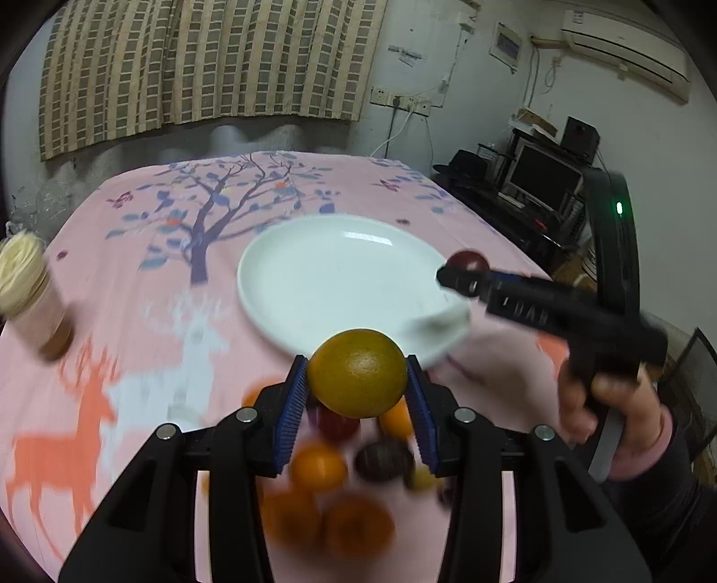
Input: Tell me if pixel (x=387, y=529) is beyond 300 millimetres from the camera.
Output: No
Input: Tell me if the white plate at (x=323, y=278) is beyond 130 millimetres from the camera.
Output: Yes
Input: Tell me if the monitor at (x=545, y=180) is beyond 740 millimetres from the camera.
Output: Yes
Input: Tell me if the plum at (x=468, y=260) is beyond 100 millimetres from the camera.
Output: Yes
